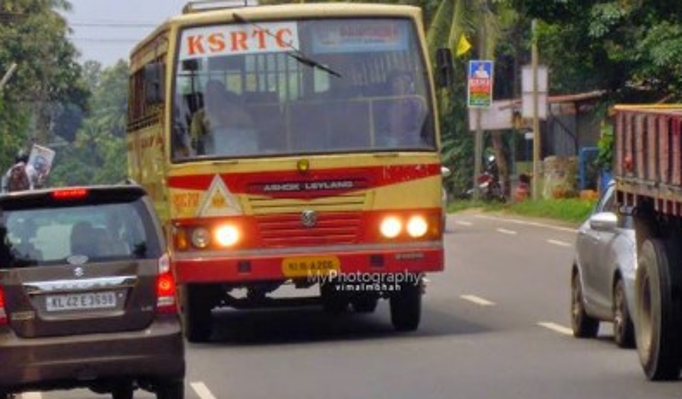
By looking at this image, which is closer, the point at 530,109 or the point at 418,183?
the point at 418,183

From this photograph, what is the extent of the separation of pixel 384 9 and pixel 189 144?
2341mm

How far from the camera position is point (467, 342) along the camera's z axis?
2102cm

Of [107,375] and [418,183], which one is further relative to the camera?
[418,183]

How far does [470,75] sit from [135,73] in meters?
28.1

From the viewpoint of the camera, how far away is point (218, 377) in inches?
726

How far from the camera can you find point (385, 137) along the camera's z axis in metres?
21.3

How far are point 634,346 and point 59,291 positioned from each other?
643 cm

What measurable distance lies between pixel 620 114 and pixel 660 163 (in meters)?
1.44

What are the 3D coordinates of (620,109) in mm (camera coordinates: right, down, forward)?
(2310, -742, 18116)

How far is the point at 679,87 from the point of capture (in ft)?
137

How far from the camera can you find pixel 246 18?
2155cm

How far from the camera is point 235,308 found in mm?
25096

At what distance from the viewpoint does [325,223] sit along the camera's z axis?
69.2ft

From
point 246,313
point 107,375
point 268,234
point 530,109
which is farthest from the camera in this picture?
point 530,109

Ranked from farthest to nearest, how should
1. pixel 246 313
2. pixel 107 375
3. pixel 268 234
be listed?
1. pixel 246 313
2. pixel 268 234
3. pixel 107 375

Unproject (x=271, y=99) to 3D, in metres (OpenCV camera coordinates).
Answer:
(-0.67, -0.97, 21.27)

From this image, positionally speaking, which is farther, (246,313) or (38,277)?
(246,313)

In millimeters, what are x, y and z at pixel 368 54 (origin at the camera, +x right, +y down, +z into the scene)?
(270, -1419, 21428)

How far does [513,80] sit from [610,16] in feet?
97.3

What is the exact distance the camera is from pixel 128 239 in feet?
50.5

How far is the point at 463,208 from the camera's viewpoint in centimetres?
6255

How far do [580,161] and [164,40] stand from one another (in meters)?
37.6
